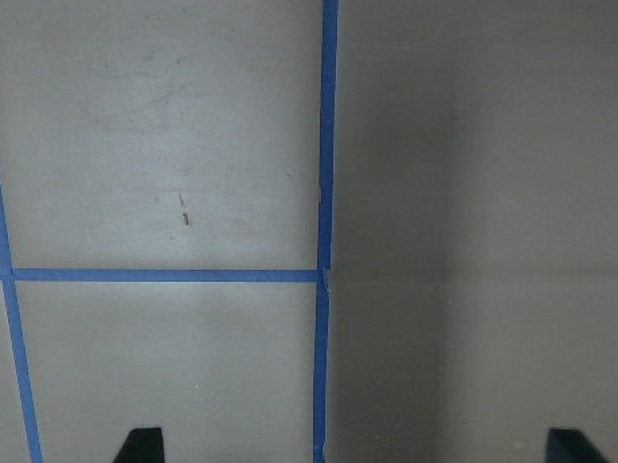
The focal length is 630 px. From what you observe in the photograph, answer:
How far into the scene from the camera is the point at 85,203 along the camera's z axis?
46.2 cm

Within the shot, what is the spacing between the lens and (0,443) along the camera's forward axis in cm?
53.2

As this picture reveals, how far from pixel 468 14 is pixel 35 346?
41.2 centimetres

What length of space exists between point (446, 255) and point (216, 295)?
0.179 meters

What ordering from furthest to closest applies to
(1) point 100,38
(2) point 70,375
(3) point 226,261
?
(2) point 70,375
(3) point 226,261
(1) point 100,38

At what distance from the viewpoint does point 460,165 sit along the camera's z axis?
45.6cm

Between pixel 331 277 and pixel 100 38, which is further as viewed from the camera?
pixel 331 277

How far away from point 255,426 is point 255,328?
92mm

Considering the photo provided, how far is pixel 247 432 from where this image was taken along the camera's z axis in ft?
1.735

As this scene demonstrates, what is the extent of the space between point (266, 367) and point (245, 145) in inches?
7.17

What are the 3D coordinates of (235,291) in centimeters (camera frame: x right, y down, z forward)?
(-5.7, 4.7, 48.7)

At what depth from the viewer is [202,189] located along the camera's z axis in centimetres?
45.9

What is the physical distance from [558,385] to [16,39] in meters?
0.485

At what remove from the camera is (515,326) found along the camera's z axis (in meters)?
0.497

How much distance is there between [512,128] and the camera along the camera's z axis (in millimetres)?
447

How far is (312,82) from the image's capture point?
43.6 cm

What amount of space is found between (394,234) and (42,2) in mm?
292

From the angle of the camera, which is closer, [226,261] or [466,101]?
[466,101]

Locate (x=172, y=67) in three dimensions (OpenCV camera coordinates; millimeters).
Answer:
(-94, -112, 431)

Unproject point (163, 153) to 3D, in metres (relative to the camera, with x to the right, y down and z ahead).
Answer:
(-0.105, -0.056, 0.451)

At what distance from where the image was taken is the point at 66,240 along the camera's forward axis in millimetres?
472

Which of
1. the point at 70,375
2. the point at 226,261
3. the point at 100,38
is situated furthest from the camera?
the point at 70,375

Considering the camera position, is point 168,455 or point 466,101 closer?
point 466,101
